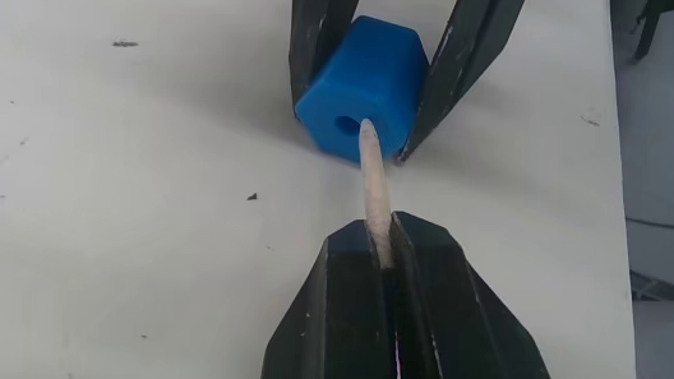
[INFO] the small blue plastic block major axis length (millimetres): 40
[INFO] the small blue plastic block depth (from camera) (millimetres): 125
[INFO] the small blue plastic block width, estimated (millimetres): 27
